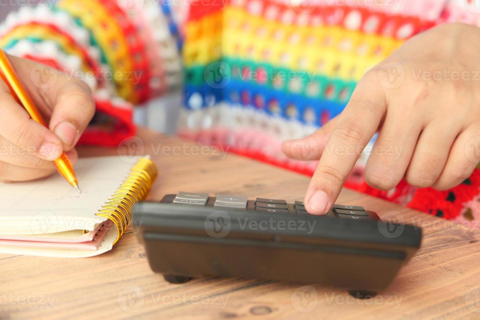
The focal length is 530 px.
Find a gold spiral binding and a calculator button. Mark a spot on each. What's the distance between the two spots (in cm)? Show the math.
Gold spiral binding: pixel (129, 195), depth ~ 35.6 cm
Calculator button: pixel (192, 196), depth ~ 31.3 cm
Offset across the image ~ 4.6 cm
Depth offset = 35.6 - 31.3 = 4.3 cm
Straight-line distance = sqrt(offset across the image**2 + depth offset**2) = sqrt(4.6**2 + 4.3**2) = 6.3 cm
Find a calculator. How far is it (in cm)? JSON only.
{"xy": [272, 242], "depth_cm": 26.6}
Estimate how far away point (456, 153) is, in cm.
36.5
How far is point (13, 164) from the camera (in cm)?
37.5
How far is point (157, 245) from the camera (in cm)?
27.3
